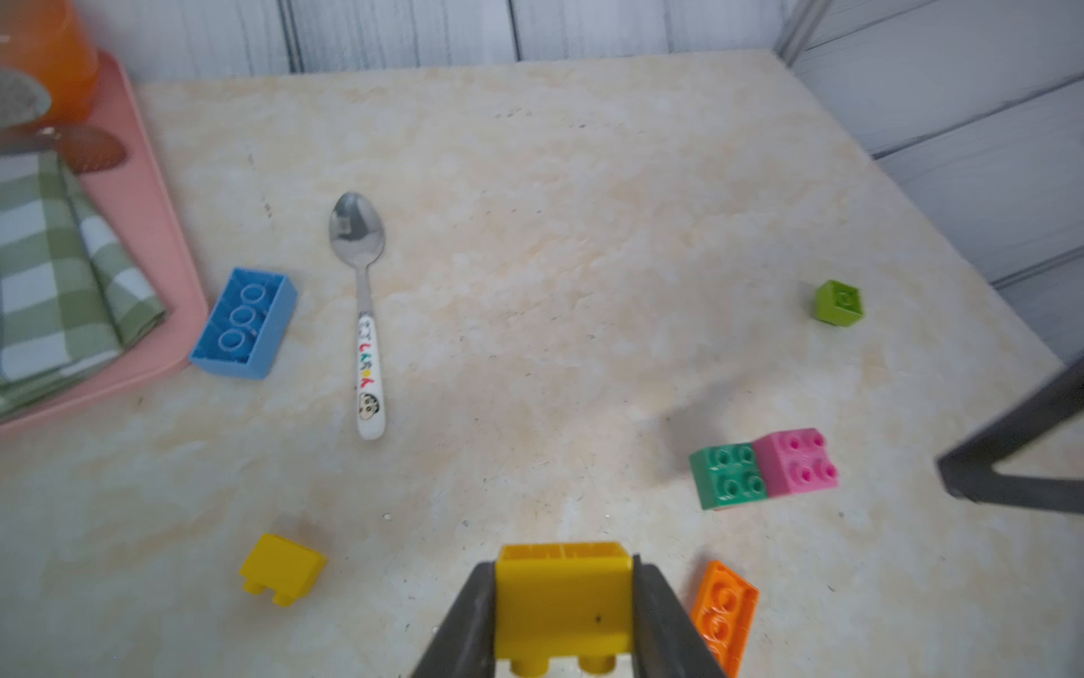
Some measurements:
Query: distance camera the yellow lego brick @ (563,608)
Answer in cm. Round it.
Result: 8 centimetres
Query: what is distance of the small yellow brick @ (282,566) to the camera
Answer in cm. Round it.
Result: 21 centimetres
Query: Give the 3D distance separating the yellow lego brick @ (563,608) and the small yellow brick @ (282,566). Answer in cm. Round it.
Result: 20 centimetres
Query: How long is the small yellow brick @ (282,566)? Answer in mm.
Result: 39 millimetres
